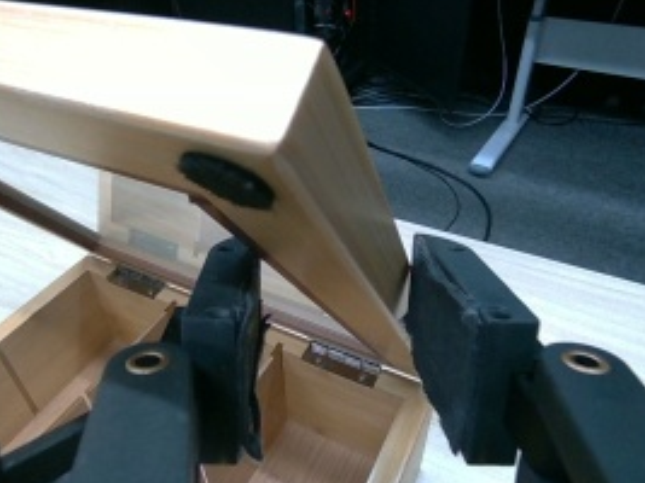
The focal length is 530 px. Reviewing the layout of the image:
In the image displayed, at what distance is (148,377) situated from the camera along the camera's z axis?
0.065 metres

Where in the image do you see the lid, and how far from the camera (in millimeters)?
(80,80), 57 millimeters

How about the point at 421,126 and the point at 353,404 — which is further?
the point at 421,126

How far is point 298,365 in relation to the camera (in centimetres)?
27.1

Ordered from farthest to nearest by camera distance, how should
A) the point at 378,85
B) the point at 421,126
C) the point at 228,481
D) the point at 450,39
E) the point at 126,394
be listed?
the point at 378,85, the point at 421,126, the point at 450,39, the point at 228,481, the point at 126,394

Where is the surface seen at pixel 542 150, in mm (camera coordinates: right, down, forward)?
(776, -321, 1905)

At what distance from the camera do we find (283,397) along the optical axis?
0.963 ft

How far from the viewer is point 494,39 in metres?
2.118

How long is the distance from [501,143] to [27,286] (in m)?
1.718

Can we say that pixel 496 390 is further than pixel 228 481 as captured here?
No

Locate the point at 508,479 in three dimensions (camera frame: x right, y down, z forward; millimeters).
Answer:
(102, 131, 294)

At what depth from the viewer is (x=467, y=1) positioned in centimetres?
176.7

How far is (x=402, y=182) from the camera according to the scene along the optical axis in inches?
68.92

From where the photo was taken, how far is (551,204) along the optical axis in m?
1.649

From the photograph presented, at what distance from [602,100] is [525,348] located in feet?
7.966

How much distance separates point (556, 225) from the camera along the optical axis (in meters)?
1.563

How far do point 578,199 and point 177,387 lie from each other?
1.797 metres

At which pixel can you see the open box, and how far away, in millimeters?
[392, 460], 216 millimeters

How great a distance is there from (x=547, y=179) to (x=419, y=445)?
5.540 feet
